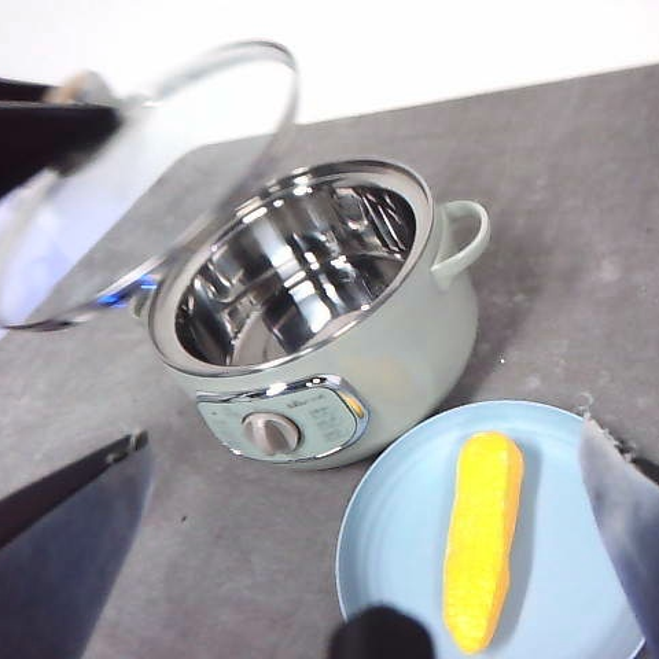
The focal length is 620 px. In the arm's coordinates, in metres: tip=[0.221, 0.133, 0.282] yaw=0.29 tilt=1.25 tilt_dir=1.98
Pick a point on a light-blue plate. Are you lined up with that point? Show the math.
Light-blue plate: at (567, 610)
Where the gripper would land if lowered straight down: below the image
Offset right in the image ≈ 0.026 m
Offset up in the image ≈ 0.077 m
Image right, in the arm's axes = (cos(yaw), sin(yaw)) = (cos(0.29), sin(0.29)) = (0.958, 0.286)
Image up, in the arm's axes = (-sin(yaw), cos(yaw)) = (-0.286, 0.958)
Move = offset right × image right + offset up × image up = 0.026 × (0.958, 0.286) + 0.077 × (-0.286, 0.958) = (0.003, 0.081) m
Target = tip + move = (0.221, 0.133) + (0.003, 0.081) = (0.224, 0.214) m
Length of the move = √(0.003² + 0.081²) = 0.081 m
Lined up (within 0.02 m)? 0.081 ≥ 0.02, so no
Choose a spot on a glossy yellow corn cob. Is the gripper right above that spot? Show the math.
Glossy yellow corn cob: at (490, 459)
Where the gripper would land if lowered straight down: below the image
Offset right in the image ≈ 0.003 m
Offset up in the image ≈ 0.158 m
Image right, in the arm's axes = (cos(yaw), sin(yaw)) = (cos(0.29), sin(0.29)) = (0.958, 0.286)
Image up, in the arm's axes = (-sin(yaw), cos(yaw)) = (-0.286, 0.958)
Move = offset right × image right + offset up × image up = 0.003 × (0.958, 0.286) + 0.158 × (-0.286, 0.958) = (-0.042, 0.152) m
Target = tip + move = (0.221, 0.133) + (-0.042, 0.152) = (0.179, 0.285) m
Length of the move = √((-0.042)² + 0.152²) = 0.158 m
Lined up (within 0.02 m)? 0.158 ≥ 0.02, so no
